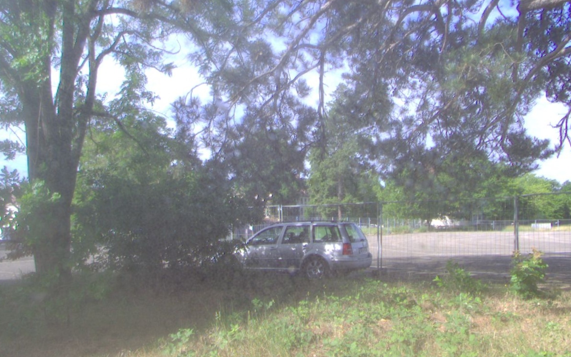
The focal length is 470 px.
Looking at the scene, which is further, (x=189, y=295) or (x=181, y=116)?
(x=189, y=295)

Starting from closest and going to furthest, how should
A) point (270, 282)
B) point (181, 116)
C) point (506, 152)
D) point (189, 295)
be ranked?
point (181, 116), point (189, 295), point (270, 282), point (506, 152)

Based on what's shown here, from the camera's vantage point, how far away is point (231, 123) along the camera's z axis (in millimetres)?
8107

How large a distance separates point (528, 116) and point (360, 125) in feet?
13.0

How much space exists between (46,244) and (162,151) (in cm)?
552

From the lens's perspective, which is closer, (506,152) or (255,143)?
(255,143)

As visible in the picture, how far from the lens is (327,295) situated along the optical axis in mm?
7930

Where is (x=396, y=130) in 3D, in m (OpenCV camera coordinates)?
(3.08, -1.26, 13.37)

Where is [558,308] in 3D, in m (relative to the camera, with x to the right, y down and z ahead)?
(4.00, 1.82, 6.86)

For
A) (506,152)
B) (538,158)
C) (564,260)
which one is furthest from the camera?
(564,260)

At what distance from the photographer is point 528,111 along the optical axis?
1157 centimetres

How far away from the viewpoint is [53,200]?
454 cm

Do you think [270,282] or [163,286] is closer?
[163,286]

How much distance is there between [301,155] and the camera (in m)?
9.60

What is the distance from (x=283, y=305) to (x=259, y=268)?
382 centimetres

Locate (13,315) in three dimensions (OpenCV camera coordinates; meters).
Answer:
(-4.05, 1.95, 6.81)

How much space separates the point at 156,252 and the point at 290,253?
3767 mm

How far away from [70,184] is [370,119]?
277 inches

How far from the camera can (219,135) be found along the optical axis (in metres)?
8.13

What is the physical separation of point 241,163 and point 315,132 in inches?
69.5

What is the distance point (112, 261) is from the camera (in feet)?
27.7

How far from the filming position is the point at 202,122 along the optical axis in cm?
822

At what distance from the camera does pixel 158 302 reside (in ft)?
26.8
